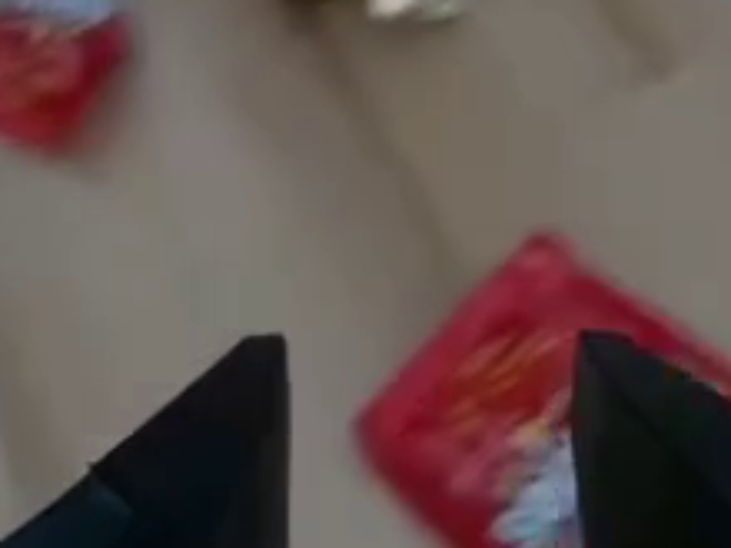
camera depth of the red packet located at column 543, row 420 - 28 centimeters
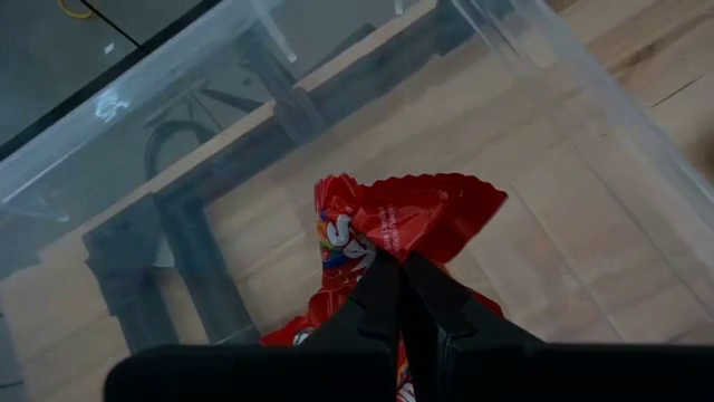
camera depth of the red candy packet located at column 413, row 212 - 10 centimeters
